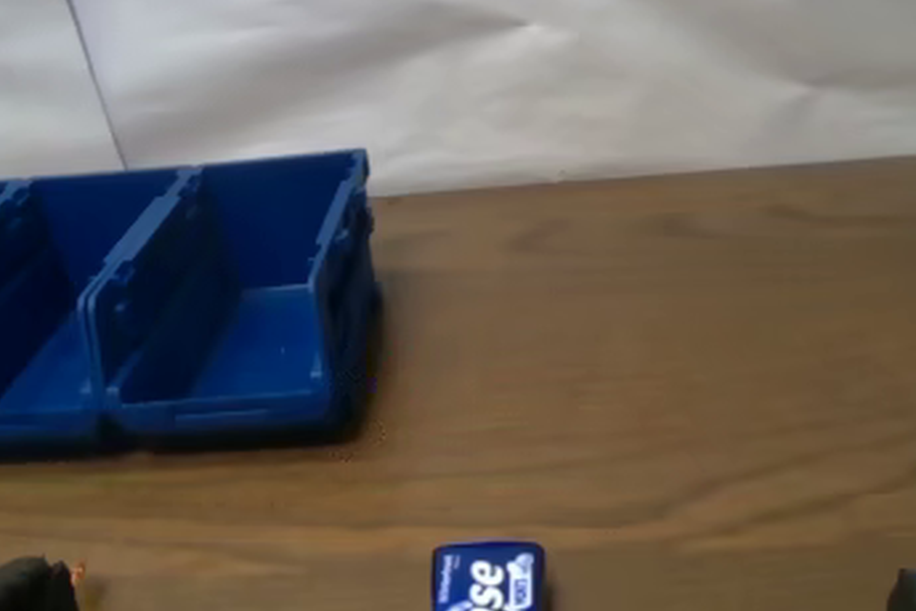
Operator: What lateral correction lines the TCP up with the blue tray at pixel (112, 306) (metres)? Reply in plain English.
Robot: It comes to 0.169 m left.
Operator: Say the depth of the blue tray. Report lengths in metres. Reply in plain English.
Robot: 0.378 m from the camera.
